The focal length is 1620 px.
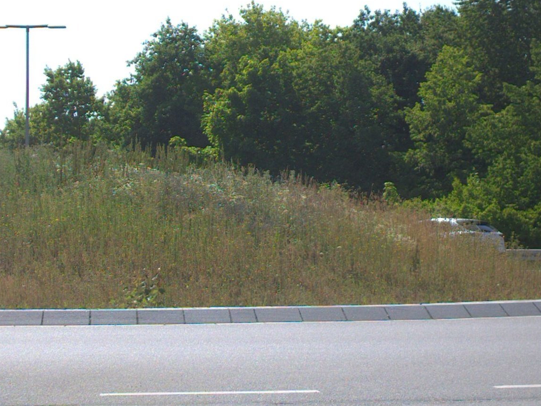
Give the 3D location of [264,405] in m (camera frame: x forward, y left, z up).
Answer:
(11.19, 0.04, -1.38)

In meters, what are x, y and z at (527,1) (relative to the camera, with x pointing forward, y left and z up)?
(74.75, -11.80, 9.19)

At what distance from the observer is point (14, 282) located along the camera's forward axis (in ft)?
74.1

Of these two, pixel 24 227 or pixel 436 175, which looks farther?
pixel 436 175

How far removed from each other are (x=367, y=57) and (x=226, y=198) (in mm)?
46240

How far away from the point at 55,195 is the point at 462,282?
7.29 metres

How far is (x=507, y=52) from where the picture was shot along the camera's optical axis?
72892mm

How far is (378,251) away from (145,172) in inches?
239

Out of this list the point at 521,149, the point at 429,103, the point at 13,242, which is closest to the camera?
the point at 13,242

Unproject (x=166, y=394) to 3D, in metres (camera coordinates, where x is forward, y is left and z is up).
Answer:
(11.57, 0.75, -1.36)

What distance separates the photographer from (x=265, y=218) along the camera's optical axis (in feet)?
83.0

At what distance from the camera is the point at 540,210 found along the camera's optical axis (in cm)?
5288

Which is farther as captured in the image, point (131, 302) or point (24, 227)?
point (24, 227)

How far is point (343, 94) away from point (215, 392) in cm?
6071

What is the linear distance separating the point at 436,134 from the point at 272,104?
7068mm

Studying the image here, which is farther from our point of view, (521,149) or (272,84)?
(272,84)

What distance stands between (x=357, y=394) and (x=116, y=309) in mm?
7541

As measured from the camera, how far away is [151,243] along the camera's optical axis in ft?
81.1

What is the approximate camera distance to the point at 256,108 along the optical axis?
231ft

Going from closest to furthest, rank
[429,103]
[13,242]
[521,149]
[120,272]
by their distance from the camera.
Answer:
[120,272] → [13,242] → [521,149] → [429,103]

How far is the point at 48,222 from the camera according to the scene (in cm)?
2569

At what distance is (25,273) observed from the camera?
23180mm

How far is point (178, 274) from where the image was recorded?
76.6ft
